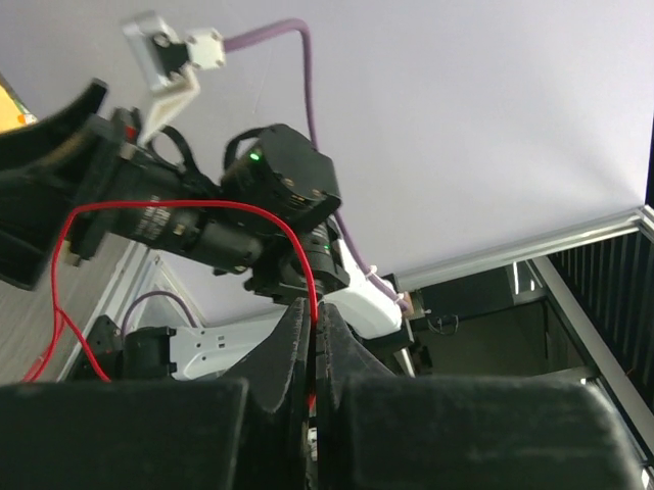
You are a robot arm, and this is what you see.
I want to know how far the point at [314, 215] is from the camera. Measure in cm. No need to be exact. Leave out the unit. 29
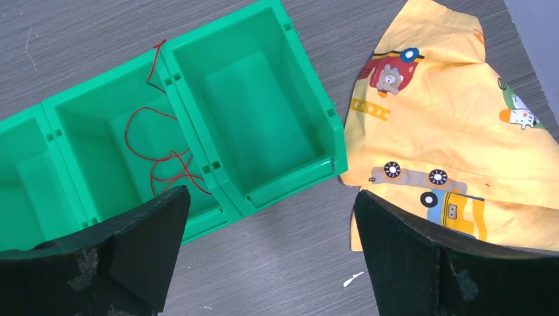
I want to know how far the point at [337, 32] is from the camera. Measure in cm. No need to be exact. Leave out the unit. 34
